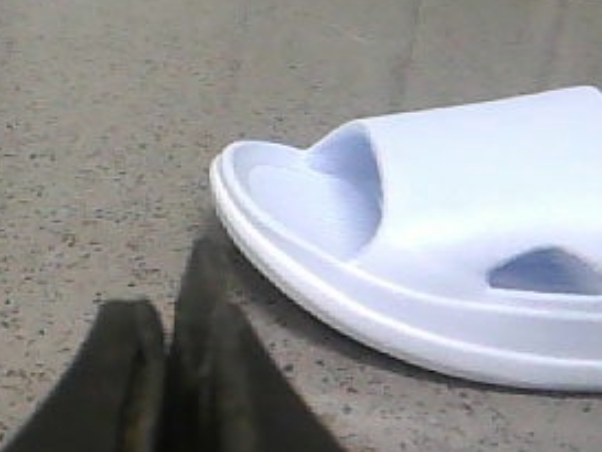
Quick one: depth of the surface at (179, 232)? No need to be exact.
Its depth is about 354 mm.
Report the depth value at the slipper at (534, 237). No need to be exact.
The depth is 302 mm.
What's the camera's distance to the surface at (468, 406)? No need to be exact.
Somewhere near 296 mm.
